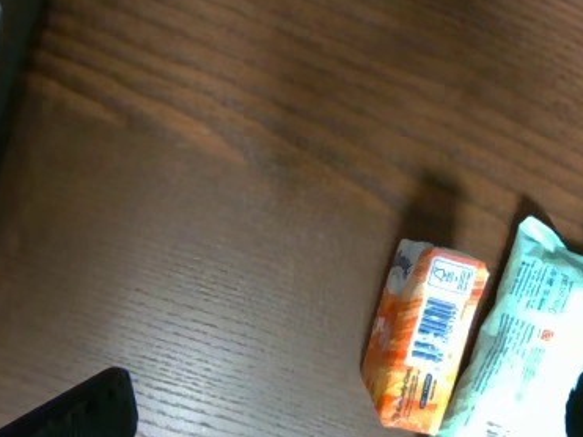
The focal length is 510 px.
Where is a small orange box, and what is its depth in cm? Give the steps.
Position in the image: (436, 280)
Edges: (390, 426), (446, 250)
Apparent span = sqrt((446 - 390)^2 + (426 - 250)^2) = 185 px
Actual span: about 7.4 cm
Depth = focal length * actual span / apparent span = 510 * 7.4 / 185 = 20.4 cm
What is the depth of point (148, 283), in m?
0.243
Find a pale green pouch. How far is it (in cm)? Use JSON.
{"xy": [572, 323], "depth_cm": 23.4}
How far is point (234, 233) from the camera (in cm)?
24.7
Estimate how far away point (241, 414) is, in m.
0.249
